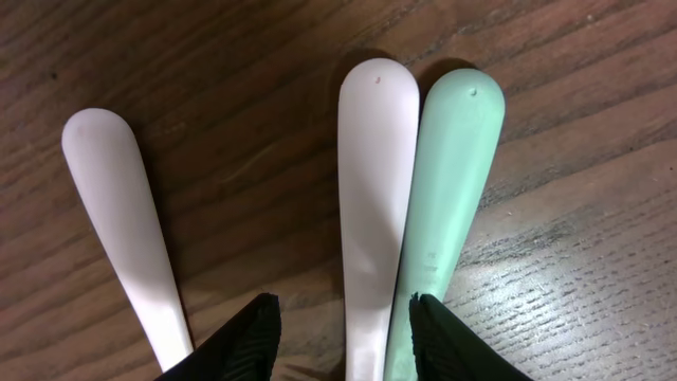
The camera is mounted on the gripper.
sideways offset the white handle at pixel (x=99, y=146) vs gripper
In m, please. left 0.070
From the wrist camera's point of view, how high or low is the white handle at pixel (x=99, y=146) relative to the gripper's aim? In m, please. up 0.040
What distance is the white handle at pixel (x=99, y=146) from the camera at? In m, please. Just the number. 0.100
